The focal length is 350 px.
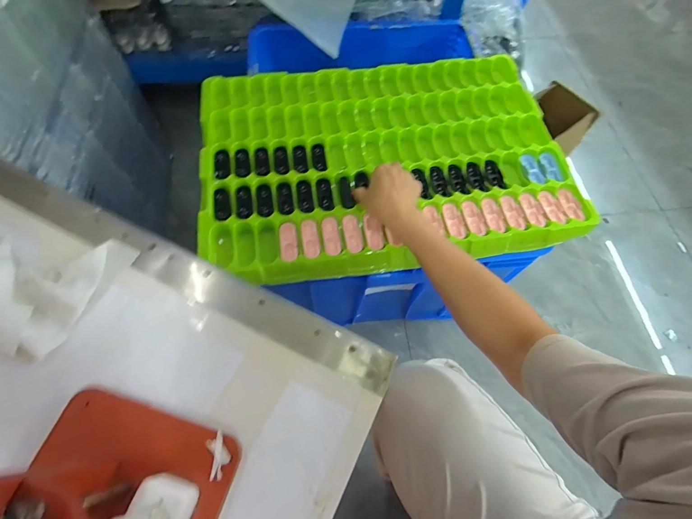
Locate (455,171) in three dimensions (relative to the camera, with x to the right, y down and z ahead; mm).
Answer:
(184, -148, 581)

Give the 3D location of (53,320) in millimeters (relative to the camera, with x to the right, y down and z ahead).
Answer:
(-250, 52, 295)

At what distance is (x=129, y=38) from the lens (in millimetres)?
815

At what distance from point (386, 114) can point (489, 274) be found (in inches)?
15.13

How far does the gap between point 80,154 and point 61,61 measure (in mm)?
149

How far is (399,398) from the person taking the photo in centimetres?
40.9

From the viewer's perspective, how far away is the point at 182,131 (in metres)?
1.054

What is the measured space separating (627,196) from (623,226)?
15.1cm

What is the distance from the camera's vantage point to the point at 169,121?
40.47 inches

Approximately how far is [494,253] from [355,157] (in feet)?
0.895

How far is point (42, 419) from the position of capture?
0.872 feet

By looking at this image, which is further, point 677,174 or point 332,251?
point 677,174

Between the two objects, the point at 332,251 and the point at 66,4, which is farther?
the point at 66,4

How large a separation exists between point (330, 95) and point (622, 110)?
1.110m

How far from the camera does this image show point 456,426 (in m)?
0.394

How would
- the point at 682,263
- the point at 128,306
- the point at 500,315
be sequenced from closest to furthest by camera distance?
the point at 128,306 → the point at 500,315 → the point at 682,263

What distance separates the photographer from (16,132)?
473 mm

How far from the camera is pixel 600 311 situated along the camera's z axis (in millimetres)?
846

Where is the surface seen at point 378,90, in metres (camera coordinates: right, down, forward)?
(0.062, -0.321, 0.657)

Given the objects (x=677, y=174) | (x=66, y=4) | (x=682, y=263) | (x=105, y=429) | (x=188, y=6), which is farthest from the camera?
(x=677, y=174)

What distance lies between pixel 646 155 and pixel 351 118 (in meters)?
1.068

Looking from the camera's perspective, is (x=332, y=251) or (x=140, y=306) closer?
(x=140, y=306)

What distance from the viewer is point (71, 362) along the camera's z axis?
28.6 cm
